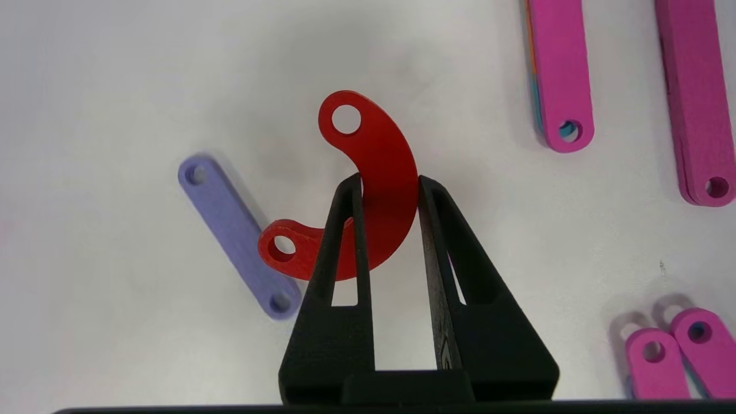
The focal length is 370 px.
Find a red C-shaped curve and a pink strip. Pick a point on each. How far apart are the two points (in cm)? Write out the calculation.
Red C-shaped curve: pixel (376, 148), depth: about 12.1 cm
Pink strip: pixel (571, 50), depth: about 15.6 cm
Offset in the image plane: about 9.6 cm
Depth offset = 15.6 - 12.1 = 3.5 cm
Distance = sqrt(offset in the image plane^2 + depth offset^2) = sqrt(9.6^2 + 3.5^2) = 10.2 cm
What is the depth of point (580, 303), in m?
0.167
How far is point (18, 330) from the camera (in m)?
0.192
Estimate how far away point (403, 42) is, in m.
0.171
